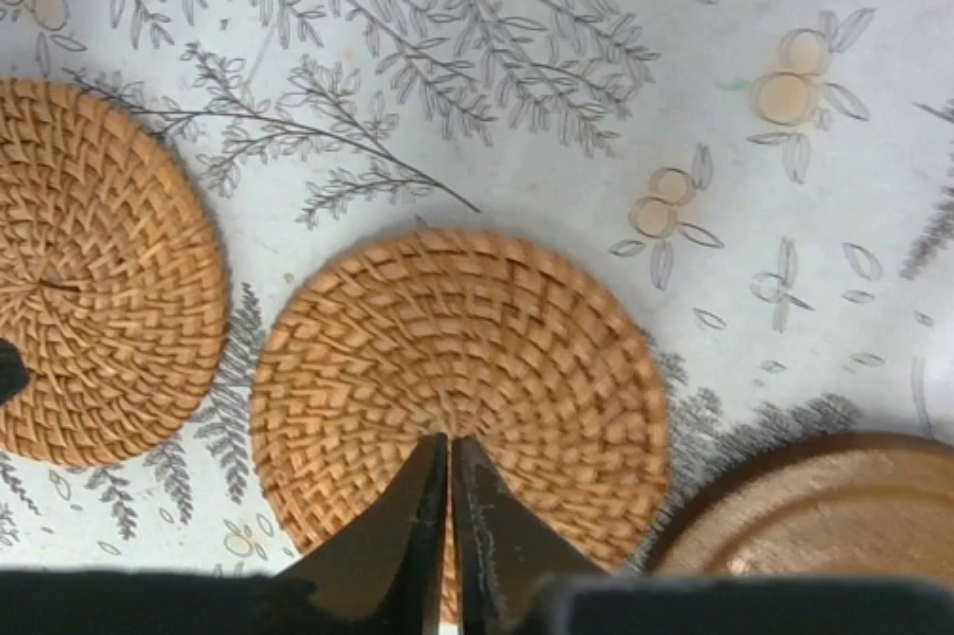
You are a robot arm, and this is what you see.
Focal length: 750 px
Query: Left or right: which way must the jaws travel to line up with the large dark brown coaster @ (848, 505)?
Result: right
